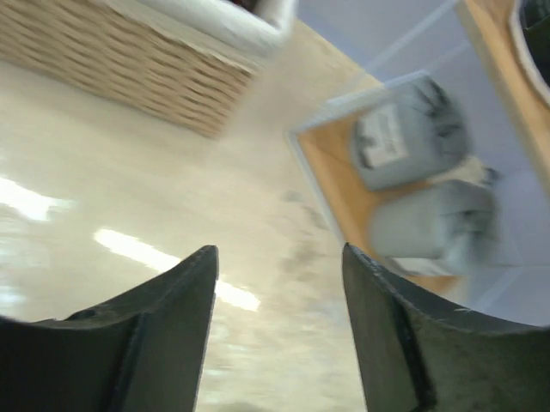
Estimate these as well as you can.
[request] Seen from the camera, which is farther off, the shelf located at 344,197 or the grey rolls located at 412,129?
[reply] I'd go with the shelf.
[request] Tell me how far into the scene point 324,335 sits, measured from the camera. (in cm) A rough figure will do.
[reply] The camera is 40 centimeters from point 324,335.
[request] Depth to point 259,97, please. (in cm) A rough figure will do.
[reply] About 42 centimeters from the camera.
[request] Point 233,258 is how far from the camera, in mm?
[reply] That's 369 millimeters.
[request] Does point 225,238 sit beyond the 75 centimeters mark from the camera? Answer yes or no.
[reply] no
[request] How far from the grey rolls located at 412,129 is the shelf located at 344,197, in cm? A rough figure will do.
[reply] They're about 12 centimeters apart.
